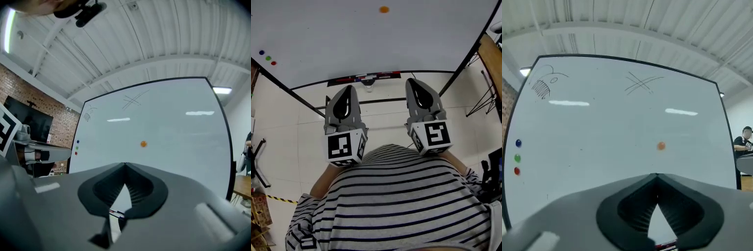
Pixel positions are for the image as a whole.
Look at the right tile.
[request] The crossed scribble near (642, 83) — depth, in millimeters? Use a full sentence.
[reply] The estimated depth of the crossed scribble near (642, 83) from the camera is 483 millimeters.
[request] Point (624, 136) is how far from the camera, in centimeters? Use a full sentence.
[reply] Measured from the camera, point (624, 136) is 40.2 centimeters away.
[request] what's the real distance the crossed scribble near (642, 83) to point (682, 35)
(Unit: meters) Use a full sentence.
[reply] The actual distance between the crossed scribble near (642, 83) and point (682, 35) is close to 1.650 meters.
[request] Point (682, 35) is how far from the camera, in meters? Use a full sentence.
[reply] Along the camera's viewing axis, point (682, 35) is 1.210 meters out.
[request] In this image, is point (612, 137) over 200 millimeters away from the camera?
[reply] yep
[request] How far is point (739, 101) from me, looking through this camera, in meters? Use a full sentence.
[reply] Measured from the camera, point (739, 101) is 2.093 meters away.
